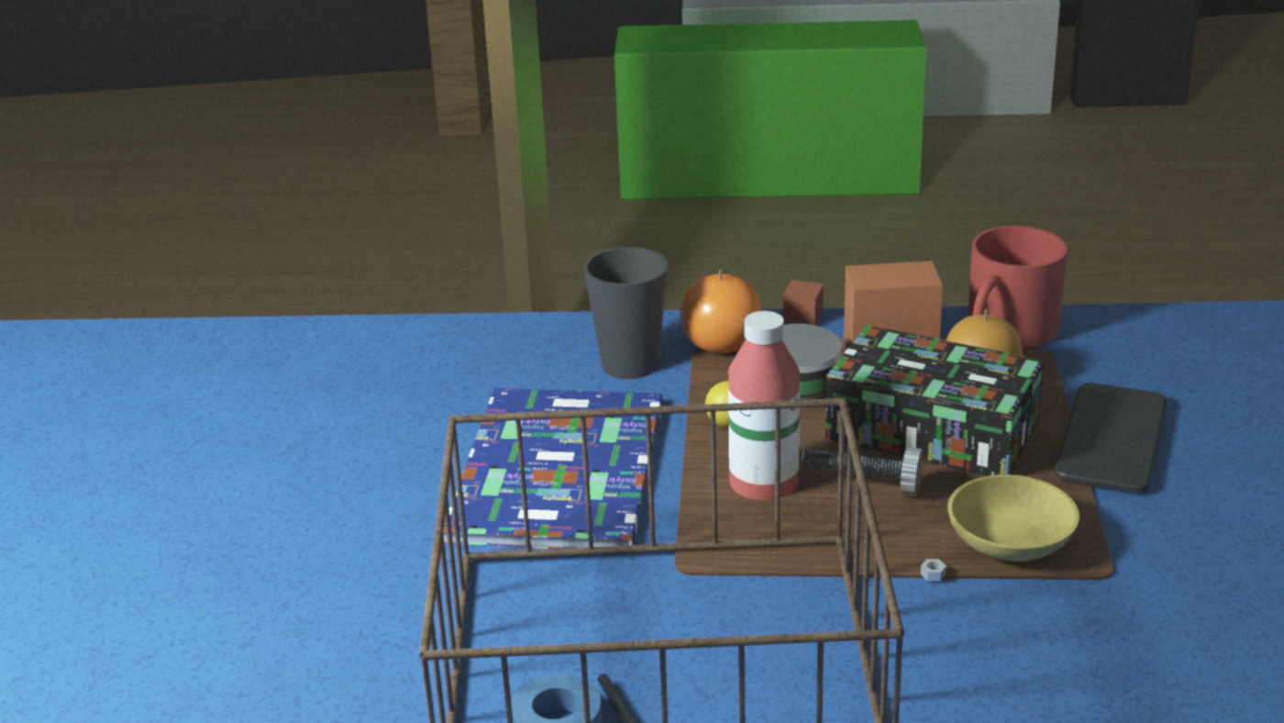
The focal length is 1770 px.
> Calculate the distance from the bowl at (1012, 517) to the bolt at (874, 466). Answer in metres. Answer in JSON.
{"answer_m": 0.12}
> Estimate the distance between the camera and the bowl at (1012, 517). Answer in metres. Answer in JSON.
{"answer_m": 1.38}
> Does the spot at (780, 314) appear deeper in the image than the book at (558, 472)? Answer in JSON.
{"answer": true}
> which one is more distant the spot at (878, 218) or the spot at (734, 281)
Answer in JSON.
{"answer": "spot at (878, 218)"}
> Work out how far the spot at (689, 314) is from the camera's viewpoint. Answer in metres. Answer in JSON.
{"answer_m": 1.60}
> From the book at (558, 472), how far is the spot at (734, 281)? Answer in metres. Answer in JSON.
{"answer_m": 0.27}
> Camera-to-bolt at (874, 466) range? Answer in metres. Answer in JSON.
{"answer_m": 1.42}
